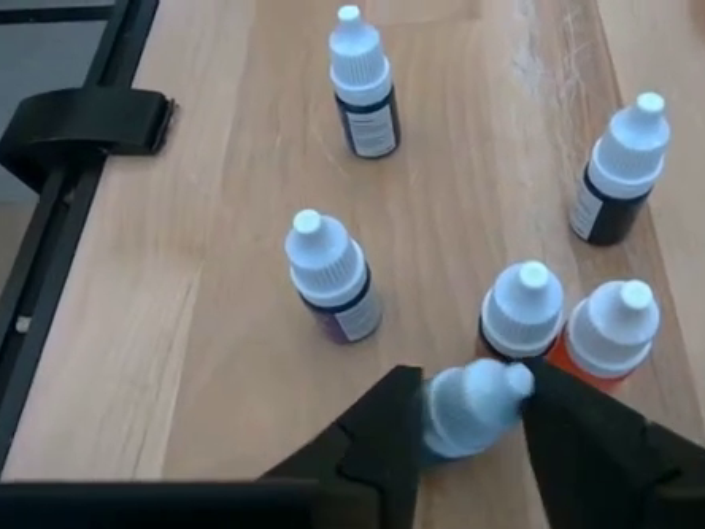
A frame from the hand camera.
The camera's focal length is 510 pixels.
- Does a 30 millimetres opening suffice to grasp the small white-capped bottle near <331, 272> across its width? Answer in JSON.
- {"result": true}
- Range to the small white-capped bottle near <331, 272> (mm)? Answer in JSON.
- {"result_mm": 115}
